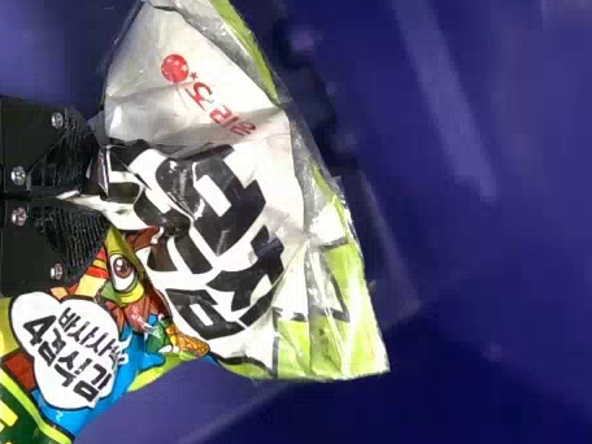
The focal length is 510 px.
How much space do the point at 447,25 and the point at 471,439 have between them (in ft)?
0.493

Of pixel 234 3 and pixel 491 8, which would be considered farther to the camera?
pixel 234 3

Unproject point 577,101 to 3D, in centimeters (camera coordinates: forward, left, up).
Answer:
(12.9, -7.1, 3.0)

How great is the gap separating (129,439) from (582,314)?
0.637ft

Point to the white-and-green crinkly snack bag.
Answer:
[226,197]

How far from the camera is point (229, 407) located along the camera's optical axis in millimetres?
246

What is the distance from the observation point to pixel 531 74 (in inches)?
5.37

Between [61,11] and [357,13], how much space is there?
0.123 m

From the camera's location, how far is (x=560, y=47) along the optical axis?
0.125 metres

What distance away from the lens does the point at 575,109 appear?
0.428 ft

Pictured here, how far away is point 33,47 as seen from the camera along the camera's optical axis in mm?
204

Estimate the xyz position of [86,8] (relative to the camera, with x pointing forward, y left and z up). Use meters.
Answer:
(0.208, 0.089, 0.091)

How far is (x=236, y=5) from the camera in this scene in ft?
0.735

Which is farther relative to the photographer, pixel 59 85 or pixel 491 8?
pixel 59 85

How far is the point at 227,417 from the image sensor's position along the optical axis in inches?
9.71

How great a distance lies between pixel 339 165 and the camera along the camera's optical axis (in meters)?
0.239
